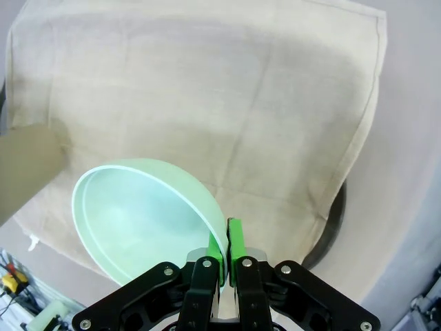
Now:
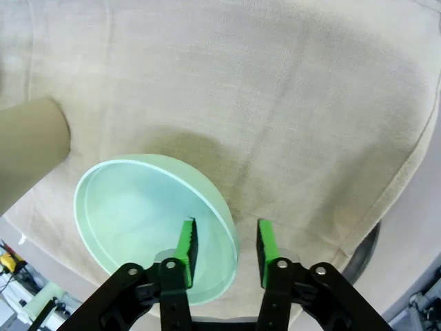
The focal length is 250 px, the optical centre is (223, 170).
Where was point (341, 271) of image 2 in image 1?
[321, 231]
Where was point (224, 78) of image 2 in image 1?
[214, 84]
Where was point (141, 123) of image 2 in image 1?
[151, 122]
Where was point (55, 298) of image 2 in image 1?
[58, 316]
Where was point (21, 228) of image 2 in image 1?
[34, 230]
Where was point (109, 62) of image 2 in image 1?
[125, 76]
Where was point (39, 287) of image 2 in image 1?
[41, 308]
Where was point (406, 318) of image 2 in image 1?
[410, 322]
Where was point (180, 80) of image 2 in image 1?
[182, 87]
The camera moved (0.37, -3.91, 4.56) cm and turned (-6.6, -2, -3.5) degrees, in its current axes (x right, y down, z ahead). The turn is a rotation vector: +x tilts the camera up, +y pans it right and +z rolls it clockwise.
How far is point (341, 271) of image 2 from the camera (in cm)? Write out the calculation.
Same point in image 1: (321, 231)
Lens distortion: too large to triangulate
Depth ≈ 16.1 cm
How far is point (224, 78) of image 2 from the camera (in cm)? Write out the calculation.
Same point in image 1: (214, 84)
Lens distortion: small
Corrected for the turn = (214, 84) rotated by (6.6, 2, 3.5) degrees = (229, 50)
Parallax in y = 50 - 78 = -28 px
Pixels from centre = 50 - 170 = -120 px
Depth = (focal length × move down - pixels from centre × move ahead) / parallax = (250 × (-3.91) - (-120) × 4.56) / (-28) = (-977.5 - (-547.2)) / (-28) = -430.3 / (-28) = 15.4 cm
